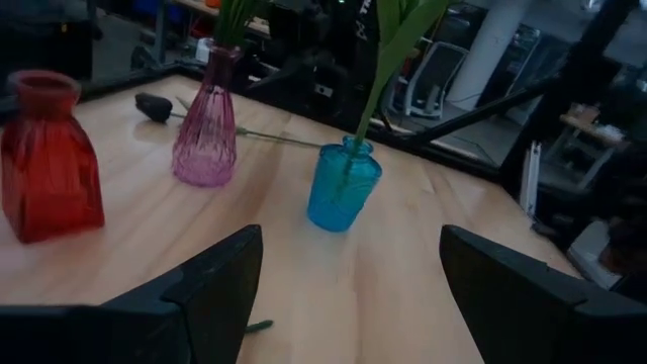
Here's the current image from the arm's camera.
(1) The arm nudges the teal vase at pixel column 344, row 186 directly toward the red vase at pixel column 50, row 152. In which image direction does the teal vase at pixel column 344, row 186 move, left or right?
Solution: left
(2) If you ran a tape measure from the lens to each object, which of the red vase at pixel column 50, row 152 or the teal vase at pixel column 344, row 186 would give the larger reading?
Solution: the teal vase
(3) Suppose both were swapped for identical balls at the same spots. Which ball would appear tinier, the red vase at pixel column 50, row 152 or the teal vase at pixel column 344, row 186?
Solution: the teal vase
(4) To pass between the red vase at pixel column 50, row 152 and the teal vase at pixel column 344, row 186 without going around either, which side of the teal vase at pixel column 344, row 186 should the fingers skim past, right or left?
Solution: left
